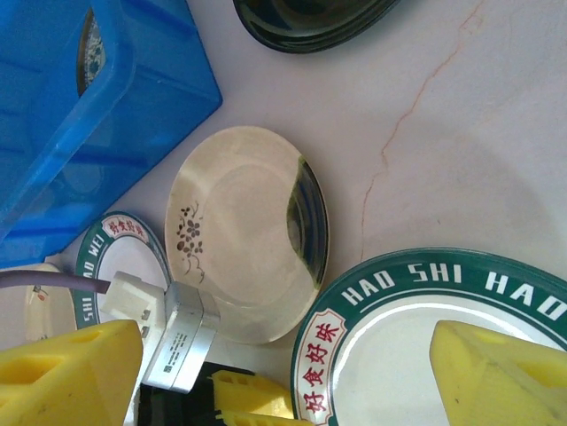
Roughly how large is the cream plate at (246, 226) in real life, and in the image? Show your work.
True size ≈ 14.8 cm
Opposite edges: (246, 127), (246, 343)
Apparent size = 343 - 127 = 216 px
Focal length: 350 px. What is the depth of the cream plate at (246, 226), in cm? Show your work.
Distance = focal length · true size / apparent size = 350 · 14.8 / 216 = 24.0 cm
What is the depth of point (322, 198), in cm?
20.4
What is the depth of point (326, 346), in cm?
21.1
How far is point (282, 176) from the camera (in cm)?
23.4
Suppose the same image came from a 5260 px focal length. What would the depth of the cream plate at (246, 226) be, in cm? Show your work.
Distance = focal length · true size / apparent size = 5260 · 14.8 / 216 = 360.4 cm
